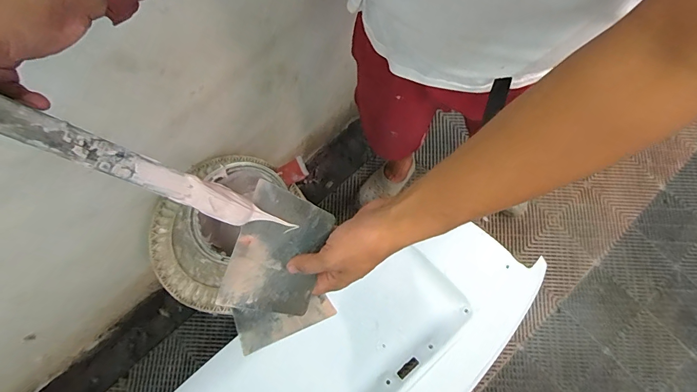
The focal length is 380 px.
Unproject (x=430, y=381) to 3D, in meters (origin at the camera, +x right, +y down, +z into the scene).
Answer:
(0.171, 0.388, 0.785)

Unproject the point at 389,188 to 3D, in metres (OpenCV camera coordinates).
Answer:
(0.140, -0.027, 1.292)

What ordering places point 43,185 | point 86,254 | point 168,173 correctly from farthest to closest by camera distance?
1. point 86,254
2. point 43,185
3. point 168,173

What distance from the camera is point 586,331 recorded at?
1.261 m

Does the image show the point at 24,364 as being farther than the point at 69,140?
Yes

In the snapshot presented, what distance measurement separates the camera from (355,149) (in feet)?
5.307

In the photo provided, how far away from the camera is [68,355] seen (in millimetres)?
1111

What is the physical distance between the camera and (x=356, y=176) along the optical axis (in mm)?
1343

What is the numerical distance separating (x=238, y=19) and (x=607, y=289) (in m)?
1.406

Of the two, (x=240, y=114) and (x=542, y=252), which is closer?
(x=240, y=114)

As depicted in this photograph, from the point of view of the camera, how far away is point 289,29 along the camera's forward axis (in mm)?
686

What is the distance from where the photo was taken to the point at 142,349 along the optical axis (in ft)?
4.624

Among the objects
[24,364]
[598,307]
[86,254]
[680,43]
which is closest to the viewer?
[680,43]

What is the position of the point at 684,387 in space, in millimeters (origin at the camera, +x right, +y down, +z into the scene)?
(1089, 620, 1219)

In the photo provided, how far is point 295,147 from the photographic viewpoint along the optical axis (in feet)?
3.929

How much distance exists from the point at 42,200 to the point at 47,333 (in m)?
0.561

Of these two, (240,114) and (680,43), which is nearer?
(680,43)

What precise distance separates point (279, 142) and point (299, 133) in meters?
0.091

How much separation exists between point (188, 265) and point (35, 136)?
0.529 meters

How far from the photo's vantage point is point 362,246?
0.361m

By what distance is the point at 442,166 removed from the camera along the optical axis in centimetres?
34.3

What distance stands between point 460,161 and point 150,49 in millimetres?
415

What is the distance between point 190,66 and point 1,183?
0.935ft
